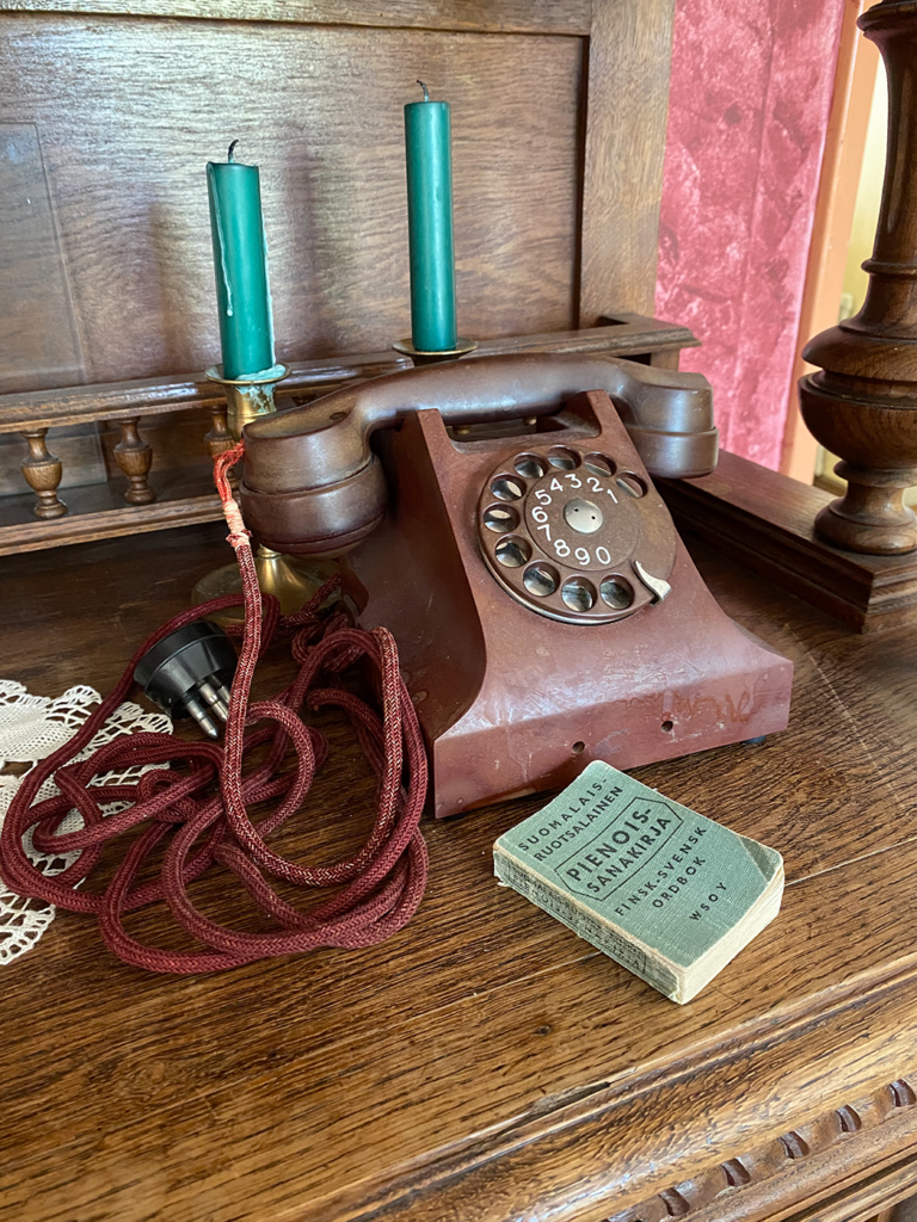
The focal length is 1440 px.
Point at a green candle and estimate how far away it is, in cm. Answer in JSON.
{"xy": [429, 222], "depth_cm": 68.7}
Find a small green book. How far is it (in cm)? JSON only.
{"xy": [644, 877], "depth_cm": 51.9}
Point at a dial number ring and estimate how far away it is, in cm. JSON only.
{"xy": [574, 535], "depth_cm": 60.3}
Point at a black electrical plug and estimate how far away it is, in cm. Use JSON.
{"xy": [191, 673], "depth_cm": 62.9}
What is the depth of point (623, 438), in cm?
64.6
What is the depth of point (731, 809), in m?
0.581
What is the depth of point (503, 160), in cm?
87.4
